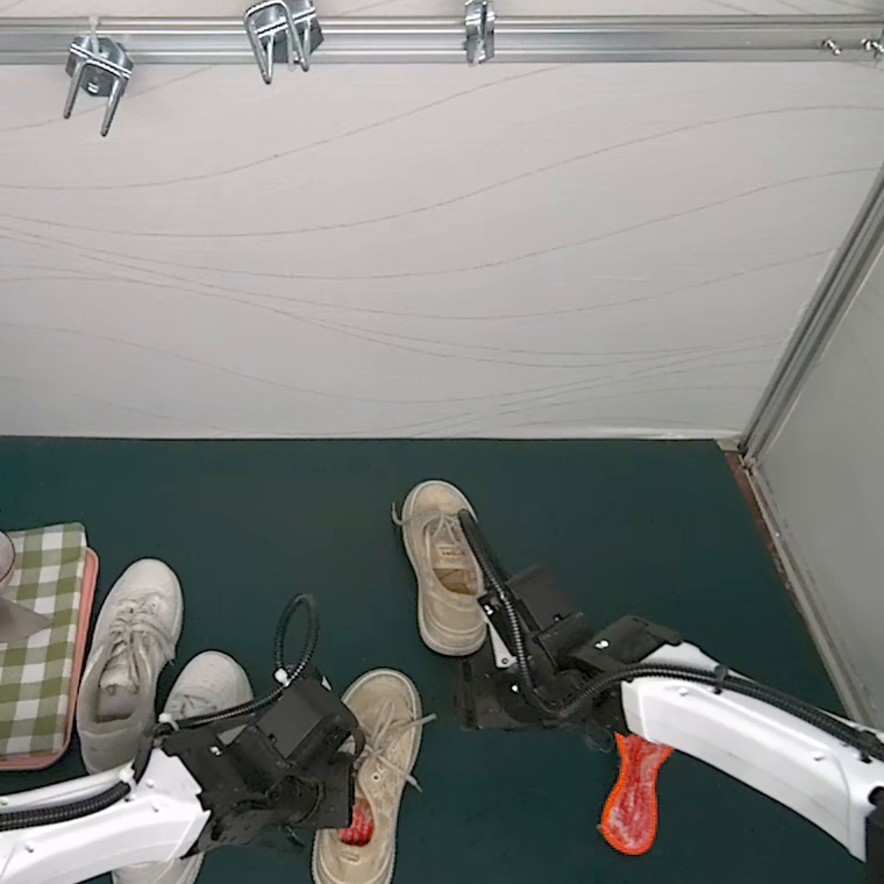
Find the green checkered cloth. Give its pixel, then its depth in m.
(19, 697), 0.973 m
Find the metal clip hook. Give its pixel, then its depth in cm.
(479, 31), 79.6 cm
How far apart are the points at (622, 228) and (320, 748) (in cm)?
72.5
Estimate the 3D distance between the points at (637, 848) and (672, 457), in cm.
60.1
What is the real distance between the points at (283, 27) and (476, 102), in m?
0.227
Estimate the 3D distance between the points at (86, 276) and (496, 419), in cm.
59.5
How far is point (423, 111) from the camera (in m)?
0.896
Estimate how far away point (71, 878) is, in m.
0.513
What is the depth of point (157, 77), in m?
0.871
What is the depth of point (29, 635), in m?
1.023
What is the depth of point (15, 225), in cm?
99.8
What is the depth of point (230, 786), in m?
0.610
